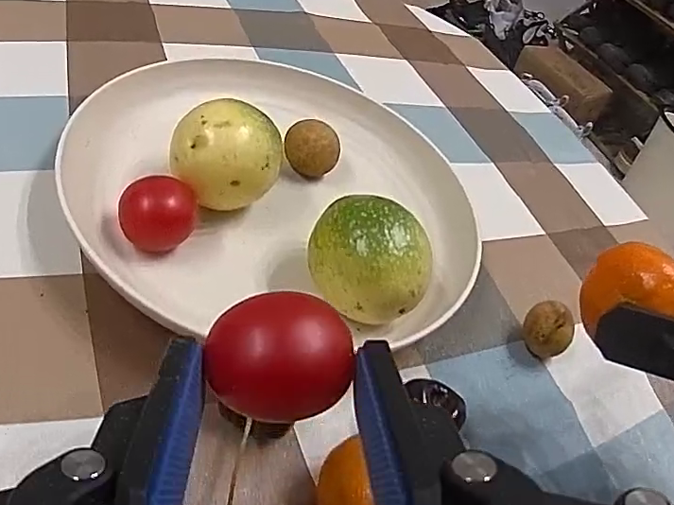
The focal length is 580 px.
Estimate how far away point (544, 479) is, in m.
0.201
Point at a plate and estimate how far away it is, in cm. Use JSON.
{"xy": [233, 257], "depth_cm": 25.0}
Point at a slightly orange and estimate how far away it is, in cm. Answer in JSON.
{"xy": [637, 274], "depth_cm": 16.2}
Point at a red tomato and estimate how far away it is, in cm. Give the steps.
Pixel: (281, 360)
Opposite edges: (278, 292), (278, 423)
Size in pixels = 423 − 292 = 131 px
Real size ≈ 2.8 cm
Depth = focal length × real size / size in pixels = 580 × 2.8 / 131 = 12.4 cm
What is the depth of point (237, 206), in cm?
25.5
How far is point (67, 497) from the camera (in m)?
0.071
